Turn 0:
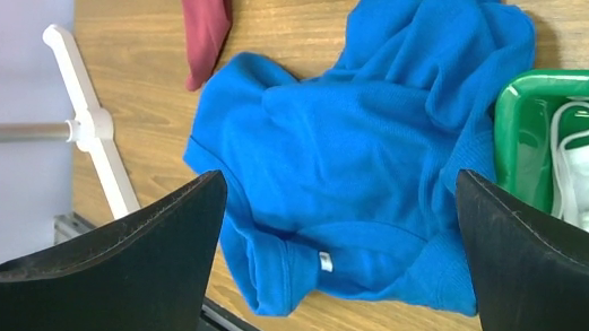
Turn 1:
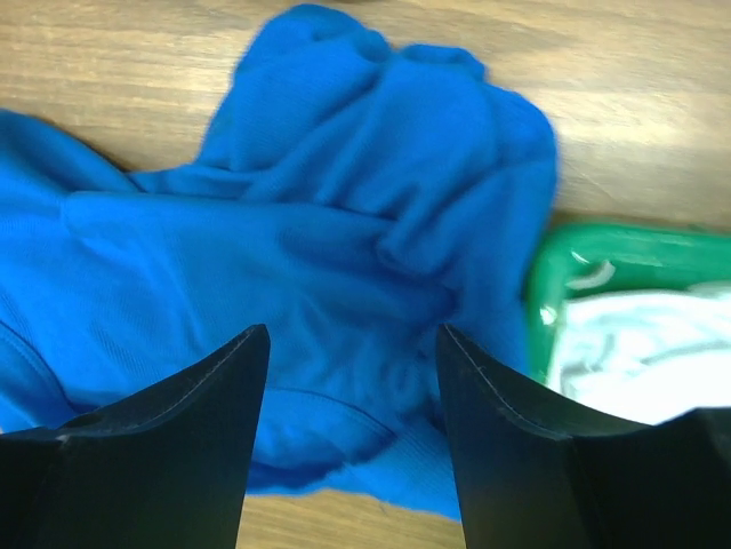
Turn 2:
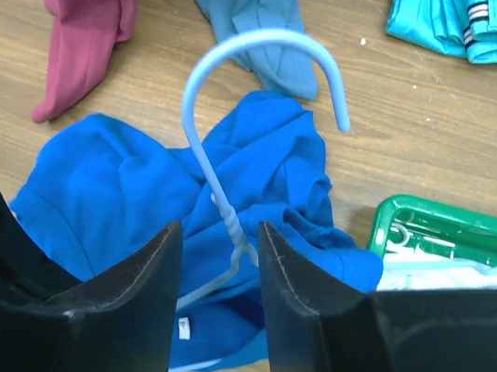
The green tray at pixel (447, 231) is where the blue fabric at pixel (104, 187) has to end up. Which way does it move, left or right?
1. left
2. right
2
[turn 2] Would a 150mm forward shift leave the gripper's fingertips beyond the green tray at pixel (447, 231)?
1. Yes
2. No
1
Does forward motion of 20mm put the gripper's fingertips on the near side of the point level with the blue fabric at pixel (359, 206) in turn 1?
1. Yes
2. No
1
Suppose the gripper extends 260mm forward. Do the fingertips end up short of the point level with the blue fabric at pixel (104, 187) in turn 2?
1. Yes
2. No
2
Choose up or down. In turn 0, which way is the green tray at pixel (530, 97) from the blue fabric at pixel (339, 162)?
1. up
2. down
1
